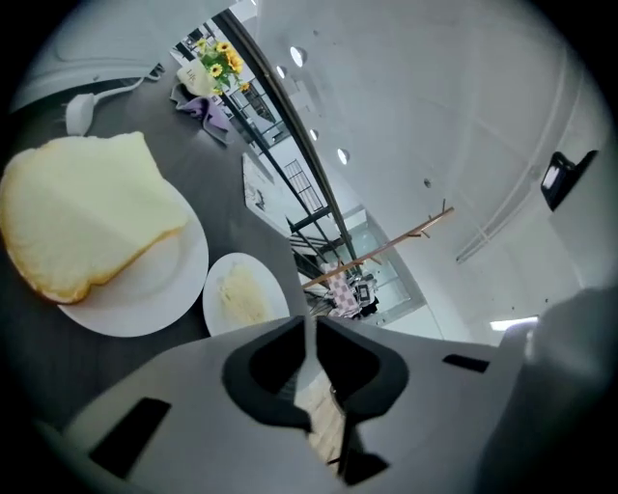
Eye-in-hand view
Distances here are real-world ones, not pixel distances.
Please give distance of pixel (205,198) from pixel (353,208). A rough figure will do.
About 511 centimetres.

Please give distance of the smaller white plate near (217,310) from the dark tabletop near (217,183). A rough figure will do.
About 22 centimetres.

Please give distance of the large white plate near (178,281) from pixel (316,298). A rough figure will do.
About 287 centimetres.

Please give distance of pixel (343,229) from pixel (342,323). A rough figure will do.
About 138 centimetres.

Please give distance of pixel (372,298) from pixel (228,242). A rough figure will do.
About 214 centimetres.

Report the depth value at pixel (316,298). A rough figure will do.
About 277 centimetres.

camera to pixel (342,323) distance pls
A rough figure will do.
About 9 centimetres.

